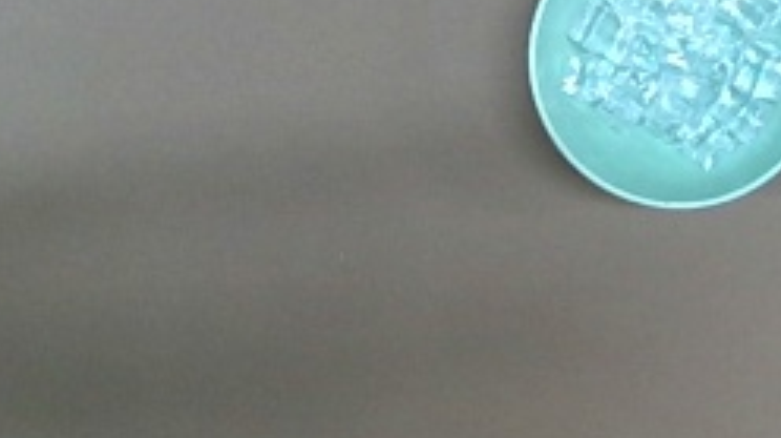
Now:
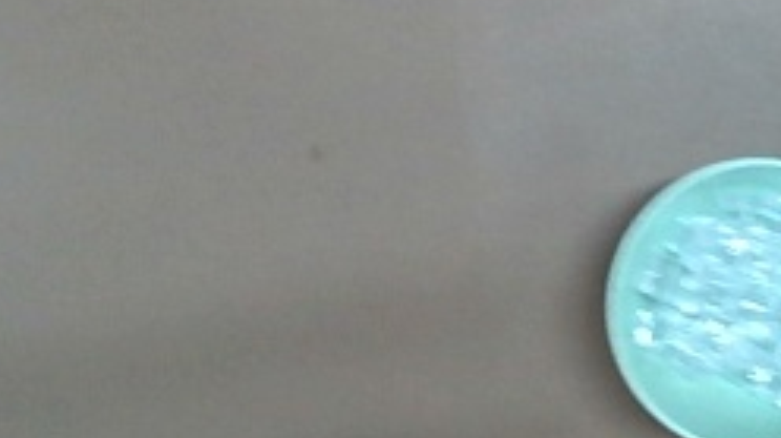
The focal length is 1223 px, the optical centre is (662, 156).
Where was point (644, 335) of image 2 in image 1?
[571, 83]
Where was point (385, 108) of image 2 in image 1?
out of view
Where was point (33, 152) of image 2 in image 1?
out of view
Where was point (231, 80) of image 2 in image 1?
out of view
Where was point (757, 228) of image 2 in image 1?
out of view
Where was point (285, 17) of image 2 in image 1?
out of view
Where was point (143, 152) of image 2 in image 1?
out of view
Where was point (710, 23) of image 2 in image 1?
out of view
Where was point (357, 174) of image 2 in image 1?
out of view
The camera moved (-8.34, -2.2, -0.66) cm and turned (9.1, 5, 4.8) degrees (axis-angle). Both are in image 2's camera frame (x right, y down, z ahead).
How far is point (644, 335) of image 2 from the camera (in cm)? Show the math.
In image 1: (571, 83)
Lens distortion: small
Corrected for the turn = (571, 83) rotated by (-9.1, -5, -4.8) degrees = (464, 290)
Parallax in x = 464 - 644 = -180 px
Pixels from centre = 464 - 662 = -198 px
Depth = (focal length * move right - pixels from centre * move ahead) / parallax = (1223 * (-8.34) - (-198) * (-0.66)) / (-180) = (-10199.82 - 130.68) / (-180) = -10330.5 / (-180) = 57.4 cm
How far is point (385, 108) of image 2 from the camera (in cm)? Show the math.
In image 1: out of view, so can't triangulate
Estimated depth: about 58.6 cm
